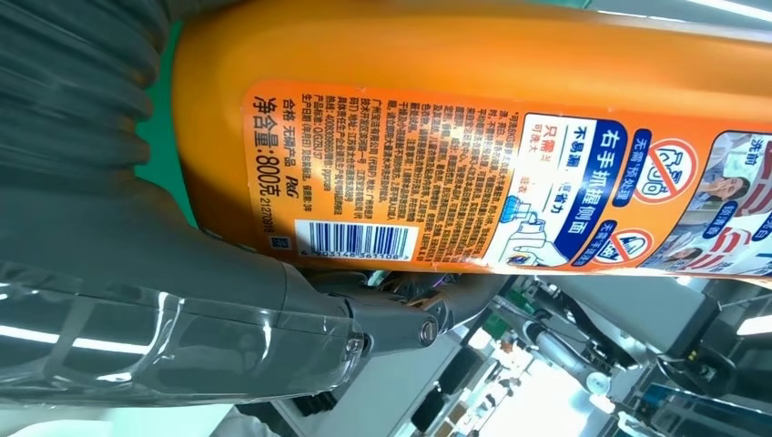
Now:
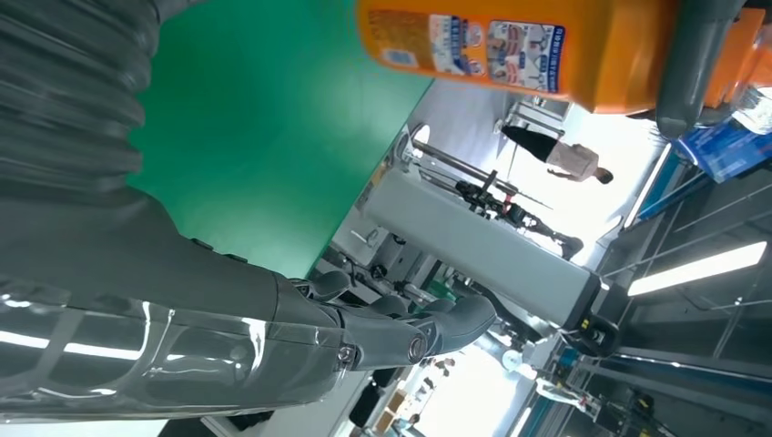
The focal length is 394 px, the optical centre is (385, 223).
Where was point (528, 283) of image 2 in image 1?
[626, 299]
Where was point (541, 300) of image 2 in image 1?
[640, 319]
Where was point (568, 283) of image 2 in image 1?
[677, 304]
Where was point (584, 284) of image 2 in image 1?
[697, 306]
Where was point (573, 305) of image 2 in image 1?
[681, 329]
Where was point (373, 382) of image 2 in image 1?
[438, 388]
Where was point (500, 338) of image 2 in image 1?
[584, 357]
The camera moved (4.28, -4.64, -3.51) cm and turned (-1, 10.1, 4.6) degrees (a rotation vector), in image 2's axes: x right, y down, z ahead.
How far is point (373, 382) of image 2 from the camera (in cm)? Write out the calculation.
In image 1: (438, 388)
Lens distortion: small
With the camera's turn undone = (438, 388) rotated by (1, -10.1, -4.6) degrees = (381, 376)
Shift in x = 381 - 373 = 8 px, too small to triangulate
Estimated depth ≈ 211.8 cm
